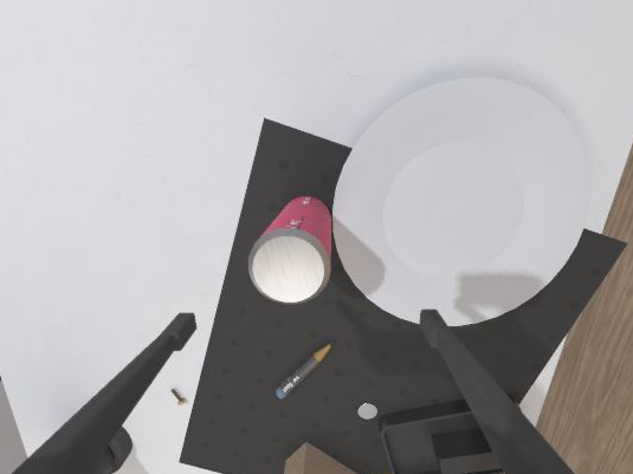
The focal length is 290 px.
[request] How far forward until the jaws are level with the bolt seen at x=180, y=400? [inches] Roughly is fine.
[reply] ~7 in
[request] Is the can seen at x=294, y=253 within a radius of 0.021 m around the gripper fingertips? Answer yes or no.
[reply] no
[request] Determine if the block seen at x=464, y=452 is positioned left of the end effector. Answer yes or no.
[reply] no
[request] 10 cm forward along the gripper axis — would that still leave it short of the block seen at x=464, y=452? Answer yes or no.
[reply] yes
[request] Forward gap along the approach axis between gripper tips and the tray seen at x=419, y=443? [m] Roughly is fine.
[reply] ~0.17 m
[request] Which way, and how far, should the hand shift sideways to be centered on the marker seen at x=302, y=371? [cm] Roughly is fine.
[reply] 2 cm to the left
